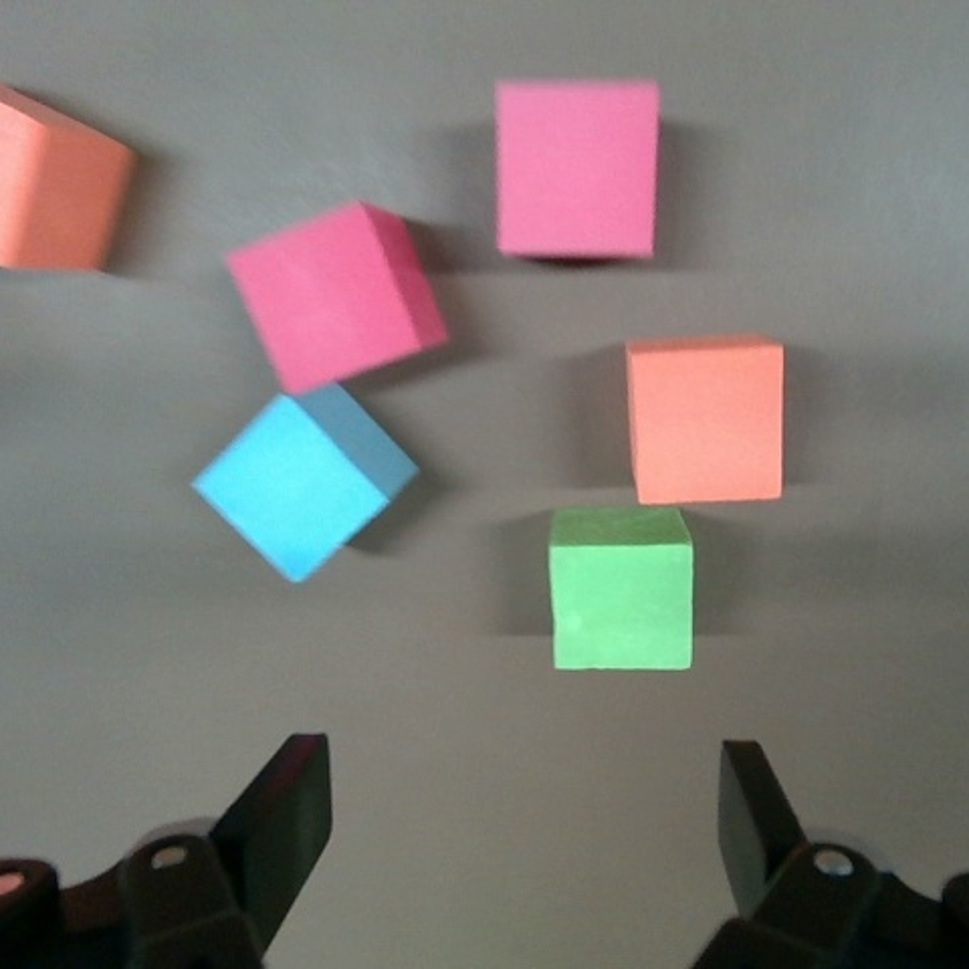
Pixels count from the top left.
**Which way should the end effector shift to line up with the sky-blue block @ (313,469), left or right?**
left

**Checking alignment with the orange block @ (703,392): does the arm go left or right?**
right

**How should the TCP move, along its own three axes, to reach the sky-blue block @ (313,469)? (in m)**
0.099 m left, 0.058 m up, 0.169 m forward

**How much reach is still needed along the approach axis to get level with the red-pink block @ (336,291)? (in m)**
roughly 0.155 m

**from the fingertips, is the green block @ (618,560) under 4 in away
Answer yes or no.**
no

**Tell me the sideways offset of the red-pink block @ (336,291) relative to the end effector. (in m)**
0.083 m left

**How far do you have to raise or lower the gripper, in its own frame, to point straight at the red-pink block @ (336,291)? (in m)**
0.129 m up

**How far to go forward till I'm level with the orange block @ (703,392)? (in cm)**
roughly 15.9 cm

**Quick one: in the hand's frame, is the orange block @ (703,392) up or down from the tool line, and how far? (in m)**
0.089 m up

